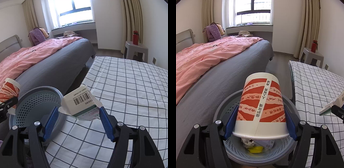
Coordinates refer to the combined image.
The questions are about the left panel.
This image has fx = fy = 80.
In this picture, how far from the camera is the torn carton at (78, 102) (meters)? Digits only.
0.11
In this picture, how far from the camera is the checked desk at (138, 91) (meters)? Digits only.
0.28
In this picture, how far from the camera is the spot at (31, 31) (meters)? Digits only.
1.29
